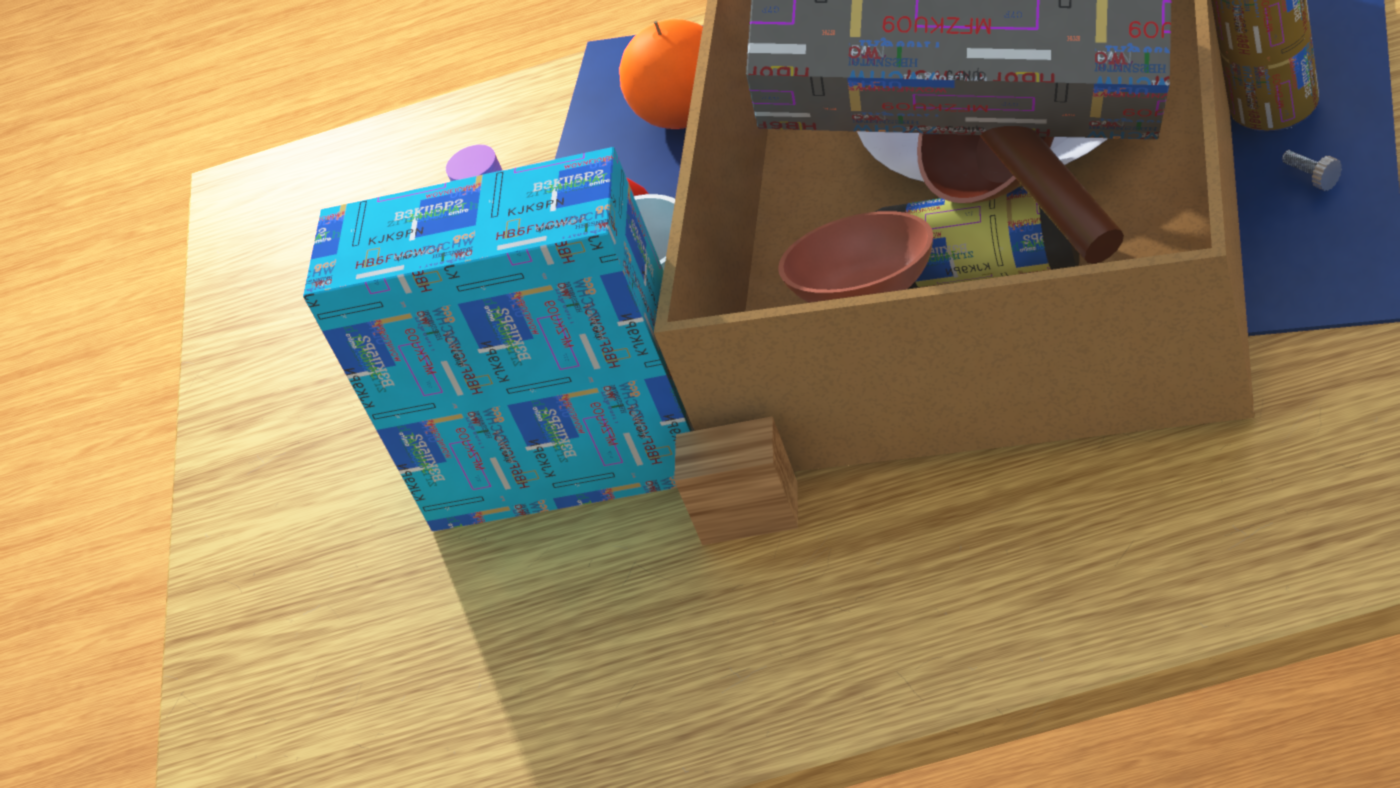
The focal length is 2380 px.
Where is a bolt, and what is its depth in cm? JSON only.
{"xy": [1318, 170], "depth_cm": 136.1}
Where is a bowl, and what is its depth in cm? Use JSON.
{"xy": [858, 256], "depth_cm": 136.8}
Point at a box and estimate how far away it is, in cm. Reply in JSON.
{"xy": [961, 66], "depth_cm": 126.1}
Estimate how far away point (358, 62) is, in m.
2.883
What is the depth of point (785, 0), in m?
1.283
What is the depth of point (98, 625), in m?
2.323
